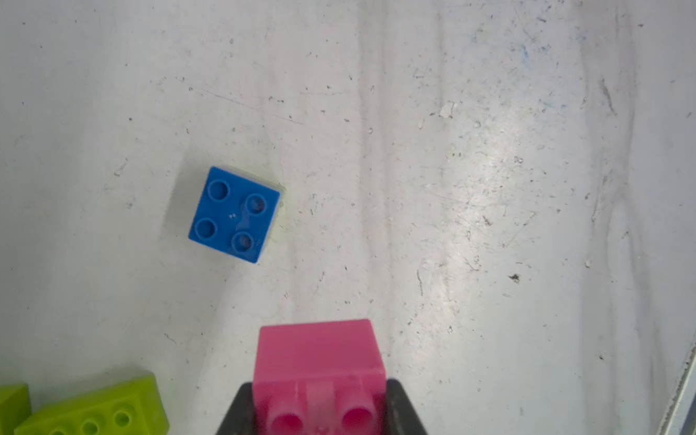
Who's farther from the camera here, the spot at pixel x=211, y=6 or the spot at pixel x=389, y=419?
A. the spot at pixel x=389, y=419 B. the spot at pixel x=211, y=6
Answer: B. the spot at pixel x=211, y=6
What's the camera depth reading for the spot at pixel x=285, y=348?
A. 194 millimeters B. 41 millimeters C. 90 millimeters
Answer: C. 90 millimeters
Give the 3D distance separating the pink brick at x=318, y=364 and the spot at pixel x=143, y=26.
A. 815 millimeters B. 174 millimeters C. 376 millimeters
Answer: B. 174 millimeters
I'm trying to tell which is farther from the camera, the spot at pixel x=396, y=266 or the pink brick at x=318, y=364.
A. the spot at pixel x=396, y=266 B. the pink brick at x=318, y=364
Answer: A. the spot at pixel x=396, y=266
